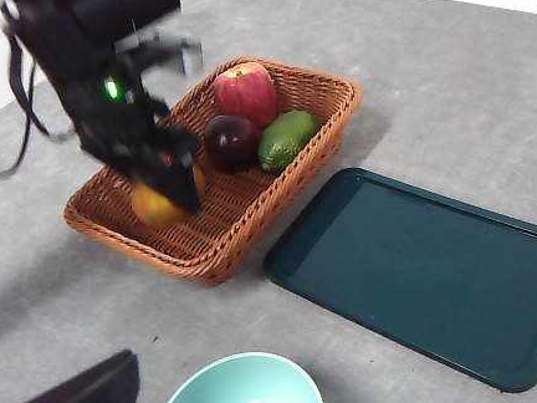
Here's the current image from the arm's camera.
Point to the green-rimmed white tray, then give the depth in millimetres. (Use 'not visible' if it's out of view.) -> not visible
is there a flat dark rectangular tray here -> yep
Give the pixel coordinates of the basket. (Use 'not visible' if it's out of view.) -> (x=236, y=240)
